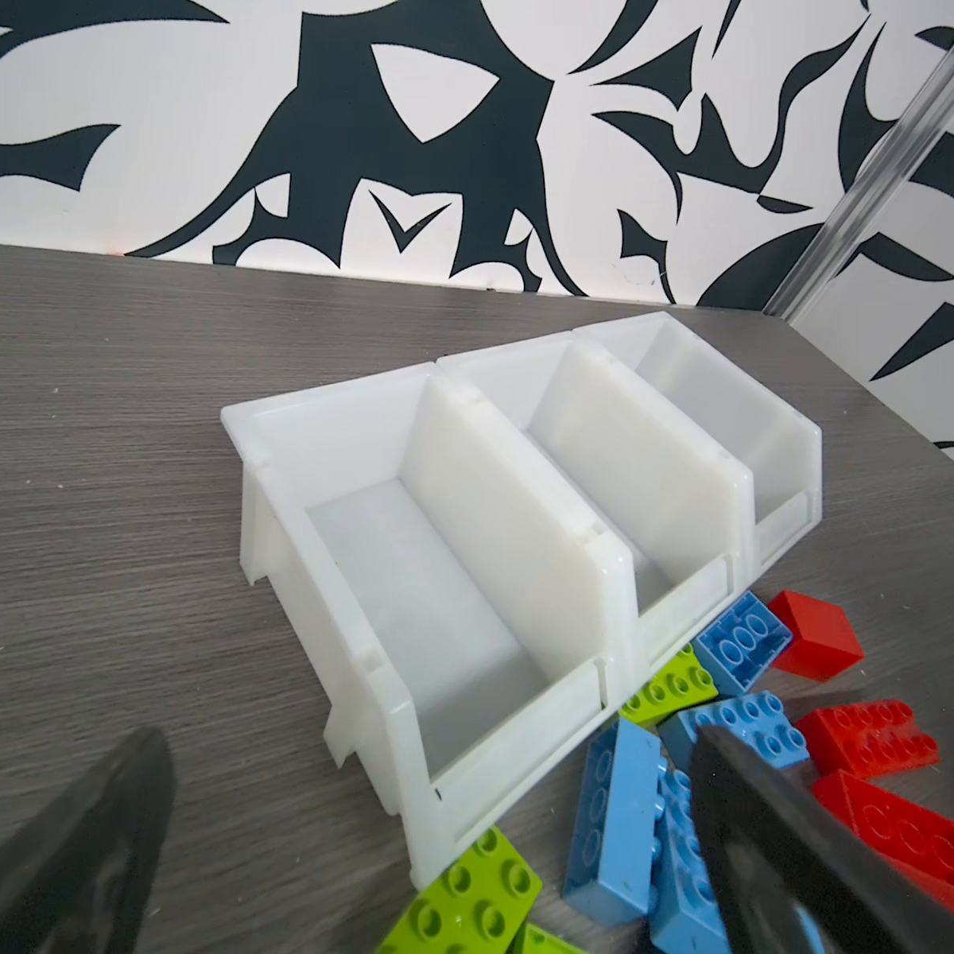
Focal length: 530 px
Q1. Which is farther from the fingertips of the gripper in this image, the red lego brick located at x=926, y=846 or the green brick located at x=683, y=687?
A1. the red lego brick

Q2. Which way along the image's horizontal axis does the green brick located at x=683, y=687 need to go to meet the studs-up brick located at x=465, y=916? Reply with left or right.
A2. left

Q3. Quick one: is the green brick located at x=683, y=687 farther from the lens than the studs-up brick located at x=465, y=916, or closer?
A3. farther

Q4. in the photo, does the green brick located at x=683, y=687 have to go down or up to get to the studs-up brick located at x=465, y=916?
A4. down

